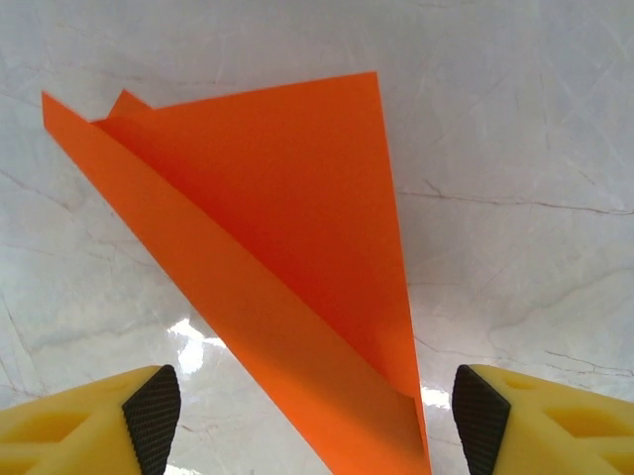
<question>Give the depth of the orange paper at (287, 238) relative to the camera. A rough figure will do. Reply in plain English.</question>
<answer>In this image, the depth of the orange paper at (287, 238) is roughly 5in.</answer>
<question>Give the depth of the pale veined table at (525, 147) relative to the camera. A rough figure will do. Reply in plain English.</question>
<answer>In this image, the depth of the pale veined table at (525, 147) is roughly 5in.</answer>
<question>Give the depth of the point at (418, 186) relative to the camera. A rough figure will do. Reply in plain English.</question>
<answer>In this image, the depth of the point at (418, 186) is roughly 5in.</answer>
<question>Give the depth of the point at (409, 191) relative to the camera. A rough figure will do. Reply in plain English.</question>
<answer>In this image, the depth of the point at (409, 191) is roughly 5in.</answer>
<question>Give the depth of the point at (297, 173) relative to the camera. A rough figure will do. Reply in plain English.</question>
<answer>In this image, the depth of the point at (297, 173) is roughly 5in.</answer>
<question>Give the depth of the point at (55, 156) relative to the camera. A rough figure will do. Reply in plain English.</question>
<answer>In this image, the depth of the point at (55, 156) is roughly 5in.</answer>
